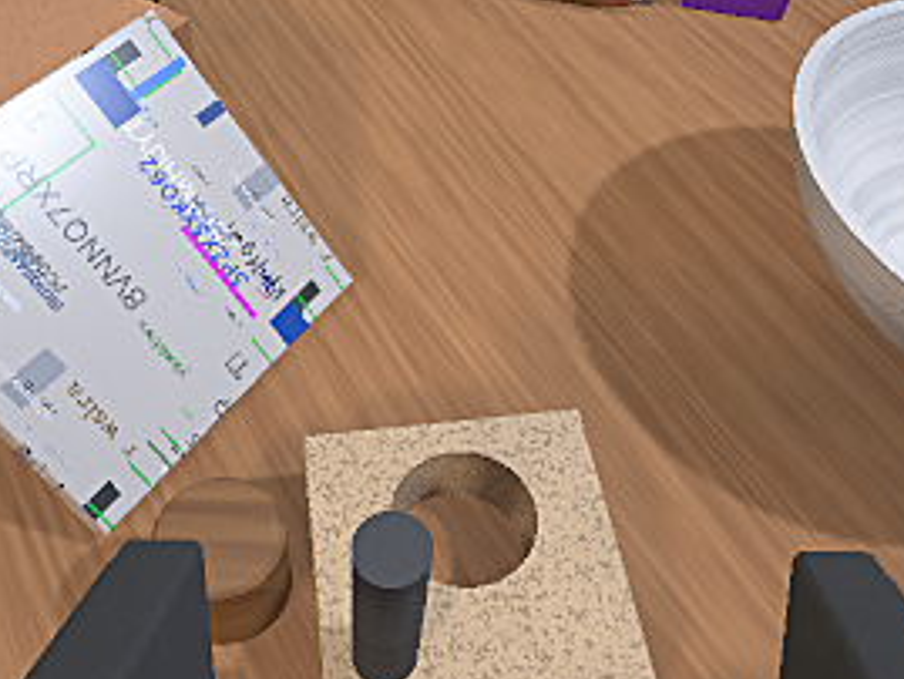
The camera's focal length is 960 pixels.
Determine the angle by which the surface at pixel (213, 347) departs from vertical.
45 deg.
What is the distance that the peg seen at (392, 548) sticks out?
46 millimeters.
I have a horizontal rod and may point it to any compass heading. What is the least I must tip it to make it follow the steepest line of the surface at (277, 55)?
0 deg.
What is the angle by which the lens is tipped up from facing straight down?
37 deg.
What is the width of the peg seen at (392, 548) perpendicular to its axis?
13 millimeters.
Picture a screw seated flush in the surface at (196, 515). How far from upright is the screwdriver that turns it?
0 deg.
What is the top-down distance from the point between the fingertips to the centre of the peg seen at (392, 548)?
25 millimeters.
